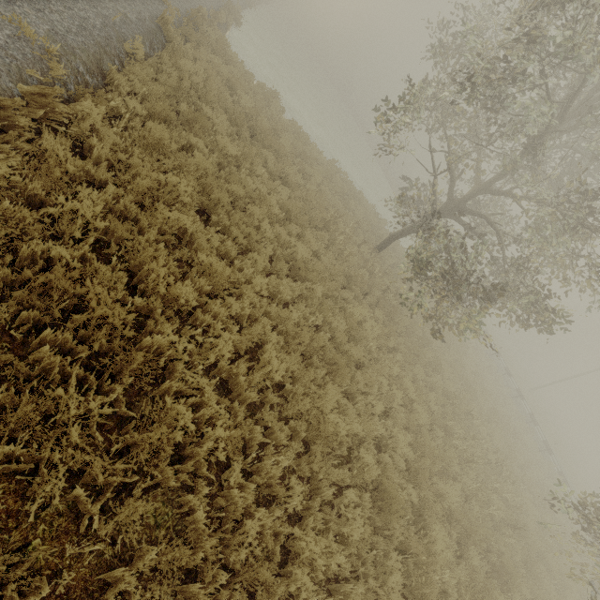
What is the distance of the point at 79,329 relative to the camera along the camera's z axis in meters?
3.38

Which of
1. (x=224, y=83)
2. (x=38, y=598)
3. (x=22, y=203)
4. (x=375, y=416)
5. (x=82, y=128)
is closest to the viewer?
(x=38, y=598)

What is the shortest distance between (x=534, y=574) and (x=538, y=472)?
954 centimetres

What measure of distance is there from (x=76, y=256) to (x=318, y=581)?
5.50m

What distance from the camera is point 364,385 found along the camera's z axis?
23.6ft

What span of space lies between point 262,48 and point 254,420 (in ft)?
107

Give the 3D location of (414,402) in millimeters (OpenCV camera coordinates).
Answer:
(3430, 3066, 8961)

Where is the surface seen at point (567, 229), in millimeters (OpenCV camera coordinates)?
(7869, -2081, 8820)

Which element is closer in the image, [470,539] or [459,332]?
[470,539]

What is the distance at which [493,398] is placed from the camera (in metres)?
18.2

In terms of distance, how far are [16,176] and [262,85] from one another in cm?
1371

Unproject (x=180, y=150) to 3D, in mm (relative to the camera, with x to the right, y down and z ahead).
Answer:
(-2875, -3596, 7215)

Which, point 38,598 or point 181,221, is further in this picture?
point 181,221

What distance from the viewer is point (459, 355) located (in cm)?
1614

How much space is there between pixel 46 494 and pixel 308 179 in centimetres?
1251

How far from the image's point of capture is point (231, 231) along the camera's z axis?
645 centimetres

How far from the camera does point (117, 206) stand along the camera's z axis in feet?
15.0

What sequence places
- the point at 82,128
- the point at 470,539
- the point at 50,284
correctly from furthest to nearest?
the point at 470,539 → the point at 82,128 → the point at 50,284

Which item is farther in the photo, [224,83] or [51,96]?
[224,83]
